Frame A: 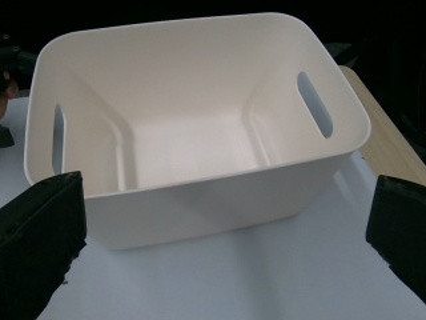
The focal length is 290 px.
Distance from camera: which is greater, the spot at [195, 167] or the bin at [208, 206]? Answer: spot at [195, 167]
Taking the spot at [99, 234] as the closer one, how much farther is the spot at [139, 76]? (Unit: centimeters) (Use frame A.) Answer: 8.0
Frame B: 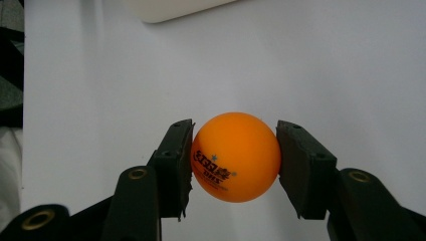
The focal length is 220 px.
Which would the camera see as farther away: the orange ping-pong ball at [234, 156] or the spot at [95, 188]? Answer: spot at [95, 188]
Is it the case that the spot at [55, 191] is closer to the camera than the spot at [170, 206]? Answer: No
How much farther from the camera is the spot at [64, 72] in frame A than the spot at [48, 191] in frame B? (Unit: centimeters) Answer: 5.7
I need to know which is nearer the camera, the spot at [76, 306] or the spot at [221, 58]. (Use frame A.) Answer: spot at [76, 306]
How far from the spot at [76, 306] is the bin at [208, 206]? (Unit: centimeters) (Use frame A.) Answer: 17.2
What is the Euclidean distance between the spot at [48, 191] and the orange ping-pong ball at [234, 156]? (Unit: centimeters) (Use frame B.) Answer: 23.9
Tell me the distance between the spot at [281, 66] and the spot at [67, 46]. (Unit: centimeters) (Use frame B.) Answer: 26.7
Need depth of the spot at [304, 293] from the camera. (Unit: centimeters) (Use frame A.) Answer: 29.9
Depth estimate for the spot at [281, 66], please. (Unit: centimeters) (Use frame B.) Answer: 23.7
